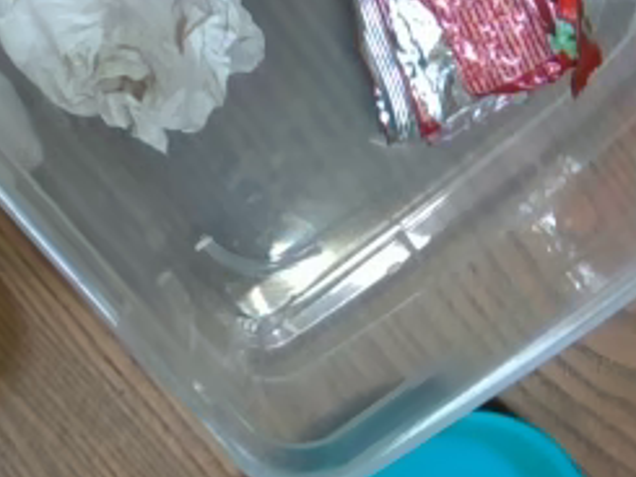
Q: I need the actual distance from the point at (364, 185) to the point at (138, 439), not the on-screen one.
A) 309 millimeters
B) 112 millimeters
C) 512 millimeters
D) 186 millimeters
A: B
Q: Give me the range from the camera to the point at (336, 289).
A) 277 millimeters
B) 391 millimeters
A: A
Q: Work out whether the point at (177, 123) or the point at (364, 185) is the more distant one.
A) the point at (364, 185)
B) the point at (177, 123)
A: A
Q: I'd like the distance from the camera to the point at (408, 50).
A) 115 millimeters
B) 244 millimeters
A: B
